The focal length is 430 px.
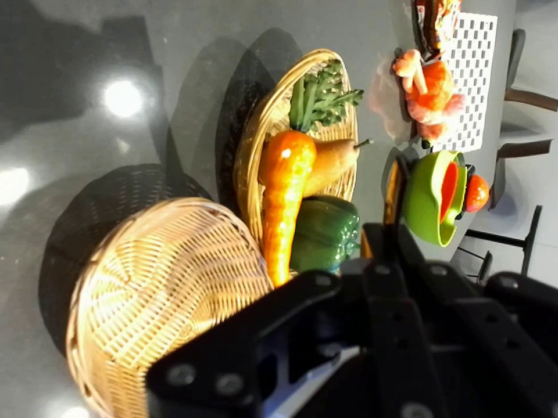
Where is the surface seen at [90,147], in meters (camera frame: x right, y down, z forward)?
(-0.122, -0.040, 0.288)

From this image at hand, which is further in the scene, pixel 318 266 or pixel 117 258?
pixel 318 266

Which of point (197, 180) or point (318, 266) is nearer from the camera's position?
point (197, 180)

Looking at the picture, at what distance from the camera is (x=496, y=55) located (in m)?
1.26

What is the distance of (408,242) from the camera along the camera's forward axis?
147 millimetres

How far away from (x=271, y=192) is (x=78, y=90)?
0.487 ft

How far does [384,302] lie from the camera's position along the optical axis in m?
0.10

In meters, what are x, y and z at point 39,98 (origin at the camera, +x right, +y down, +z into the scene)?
(-0.138, -0.064, 0.259)

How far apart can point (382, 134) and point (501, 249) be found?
2745 mm

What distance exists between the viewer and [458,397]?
3.15 inches

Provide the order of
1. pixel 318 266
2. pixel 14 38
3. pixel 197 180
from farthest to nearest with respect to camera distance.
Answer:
1. pixel 318 266
2. pixel 197 180
3. pixel 14 38

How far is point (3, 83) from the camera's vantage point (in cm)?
24.3

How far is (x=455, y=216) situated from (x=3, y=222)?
2.544 feet

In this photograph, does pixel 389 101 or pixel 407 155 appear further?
pixel 407 155

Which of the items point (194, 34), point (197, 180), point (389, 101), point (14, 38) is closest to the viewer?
point (14, 38)

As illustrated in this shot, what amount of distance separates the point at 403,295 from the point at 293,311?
29 millimetres

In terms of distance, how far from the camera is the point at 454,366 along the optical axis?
8.8cm

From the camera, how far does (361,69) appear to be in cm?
58.1

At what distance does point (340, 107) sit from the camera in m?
0.37

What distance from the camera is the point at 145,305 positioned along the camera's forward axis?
0.33m

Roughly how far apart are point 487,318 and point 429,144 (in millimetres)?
740

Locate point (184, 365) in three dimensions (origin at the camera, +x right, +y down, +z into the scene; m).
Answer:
(-0.019, 0.032, 0.089)

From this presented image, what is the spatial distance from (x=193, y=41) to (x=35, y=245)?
187 mm
